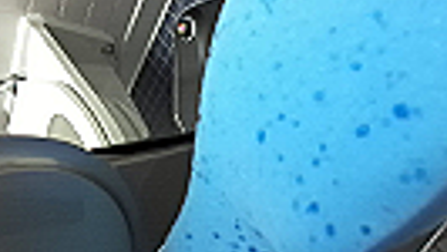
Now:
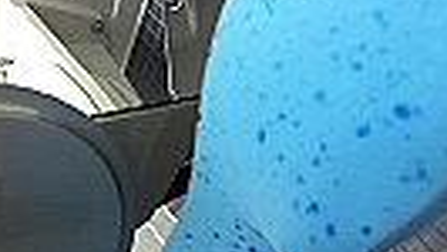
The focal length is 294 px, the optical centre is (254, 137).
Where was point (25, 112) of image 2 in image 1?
[54, 161]
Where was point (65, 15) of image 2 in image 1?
[79, 37]
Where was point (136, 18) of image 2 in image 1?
[146, 43]
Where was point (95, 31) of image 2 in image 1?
[106, 53]
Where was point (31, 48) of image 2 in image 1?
[43, 67]
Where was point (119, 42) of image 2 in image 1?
[128, 64]
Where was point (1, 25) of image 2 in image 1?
[17, 43]
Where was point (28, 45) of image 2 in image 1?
[41, 64]
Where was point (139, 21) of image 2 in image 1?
[149, 46]
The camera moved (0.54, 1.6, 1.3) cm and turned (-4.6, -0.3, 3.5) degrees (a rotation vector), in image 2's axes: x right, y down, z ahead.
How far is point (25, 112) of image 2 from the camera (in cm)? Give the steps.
Match in image 1: (54, 161)
Lens distortion: small
Corrected for the turn = (54, 161) rotated by (4.6, 0.3, -3.5) degrees = (58, 149)
Parallax in y = 149 - 112 = 37 px
Pixels from centre = 149 - 137 = 12 px
Depth = (focal length · move down - pixels from centre · move ahead) / parallax = (294 · 1.6 - 12 · 1.3) / 37 = (470.4 - 15.6) / 37 = 454.8 / 37 = 12.3 cm
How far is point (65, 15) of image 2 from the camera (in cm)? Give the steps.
Match in image 1: (79, 37)
Lens distortion: small
Corrected for the turn = (79, 37) rotated by (4.6, 0.3, -3.5) degrees = (69, 22)
Parallax in y = 22 - 15 = 7 px, too small to triangulate
Depth ≈ 86.5 cm
